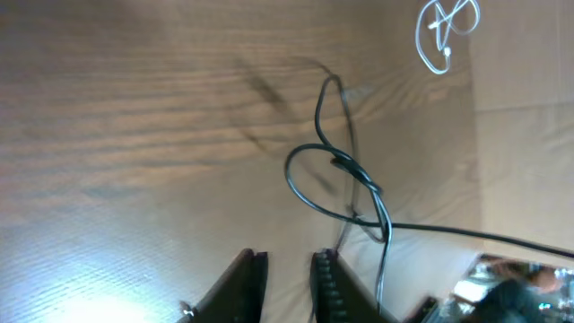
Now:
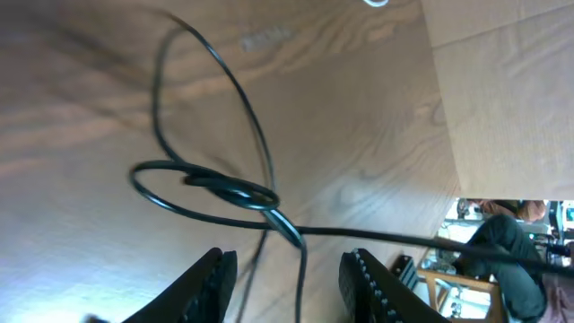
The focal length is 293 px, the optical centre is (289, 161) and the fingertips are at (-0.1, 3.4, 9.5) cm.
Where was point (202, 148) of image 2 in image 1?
[310, 170]
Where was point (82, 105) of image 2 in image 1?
[240, 130]
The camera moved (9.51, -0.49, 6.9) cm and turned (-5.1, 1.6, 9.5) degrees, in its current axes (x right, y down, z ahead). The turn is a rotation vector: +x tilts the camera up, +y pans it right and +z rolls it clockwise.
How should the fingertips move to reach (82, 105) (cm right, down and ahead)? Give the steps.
In image 1: (240, 130)
Lens distortion: small
Corrected for the turn = (240, 130) rotated by (5.1, -1.6, -9.5) degrees = (224, 113)
Parallax in x = 224 − 82 = 142 px
Pixels from centre = 224 − 289 = -65 px
Depth = (focal length × move right − pixels from centre × move ahead) / parallax = (293 × 9.51 − (-65) × 6.9) / 142 = (2786.43 − (-448.5)) / 142 = 3234.93 / 142 = 22.8 cm
Right of the camera ≈ -16.3 cm
Down from the camera ≈ -4.5 cm
Offset = (right, down, depth) − fingertips = (-16.3, -4.5, 22.8) − (-0.1, 3.4, 9.5) = (-16.2, -7.9, 13.3) cm
Between the fingers? no
